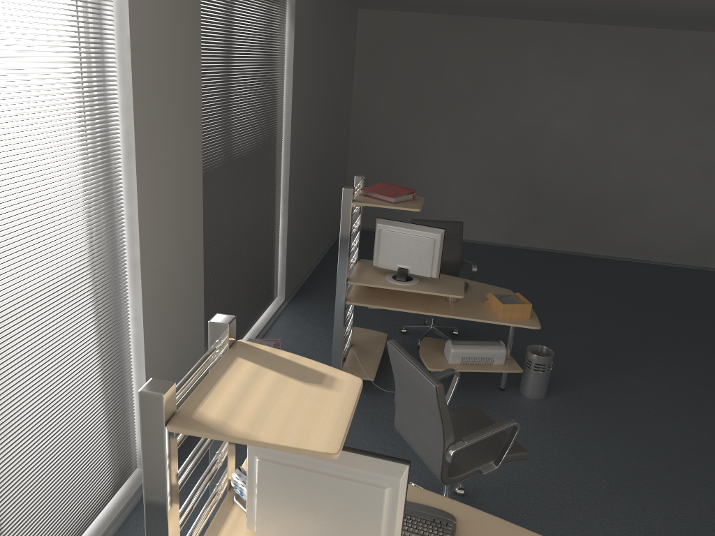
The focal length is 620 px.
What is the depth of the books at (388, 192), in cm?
446.6
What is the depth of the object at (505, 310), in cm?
455.1
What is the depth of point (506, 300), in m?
4.502
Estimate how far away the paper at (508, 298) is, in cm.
453.9
